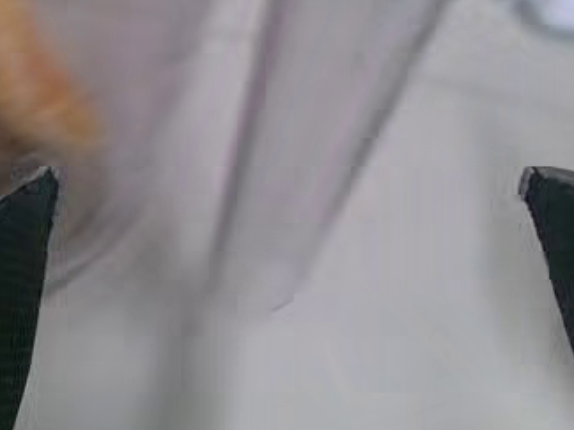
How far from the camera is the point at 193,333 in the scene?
214mm

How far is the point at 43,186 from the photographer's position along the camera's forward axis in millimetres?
92

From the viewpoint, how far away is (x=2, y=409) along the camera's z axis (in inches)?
2.92

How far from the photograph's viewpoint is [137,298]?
0.215 metres

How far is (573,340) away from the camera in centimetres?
9.8

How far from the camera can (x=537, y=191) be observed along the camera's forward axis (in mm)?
105

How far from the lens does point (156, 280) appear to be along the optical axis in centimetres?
22.1

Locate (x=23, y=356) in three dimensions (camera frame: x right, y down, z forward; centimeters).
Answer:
(-3.2, 1.7, 8.2)

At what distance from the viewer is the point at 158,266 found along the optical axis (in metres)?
0.224

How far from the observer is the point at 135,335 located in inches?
8.17
